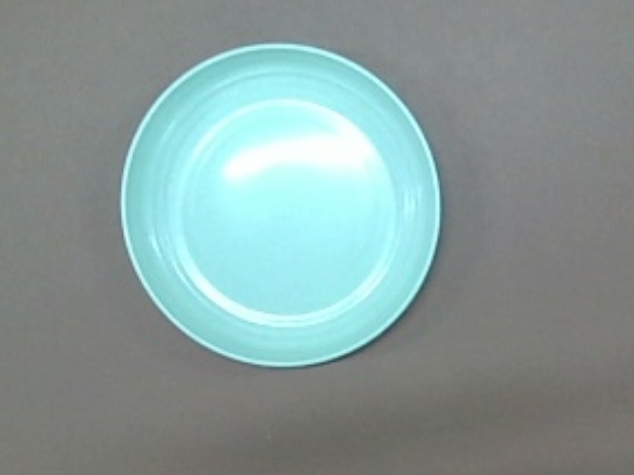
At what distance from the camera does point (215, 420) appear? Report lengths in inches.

~22.5 inches

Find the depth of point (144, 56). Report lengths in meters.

~0.572 meters

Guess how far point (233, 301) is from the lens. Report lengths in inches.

~22.1 inches

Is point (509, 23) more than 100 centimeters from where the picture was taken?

nope

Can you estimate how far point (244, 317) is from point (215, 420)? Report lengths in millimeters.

~75 millimeters

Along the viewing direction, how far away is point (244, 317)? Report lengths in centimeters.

~56.0 centimeters

